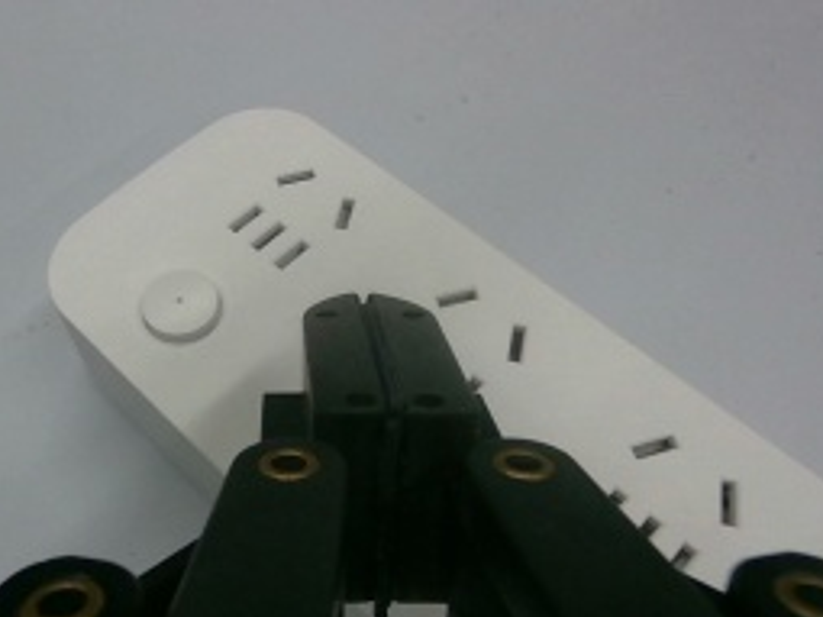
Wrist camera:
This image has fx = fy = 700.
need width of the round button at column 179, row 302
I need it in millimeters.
15 mm

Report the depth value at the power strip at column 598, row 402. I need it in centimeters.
11.9 cm

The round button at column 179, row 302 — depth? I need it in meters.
0.128 m

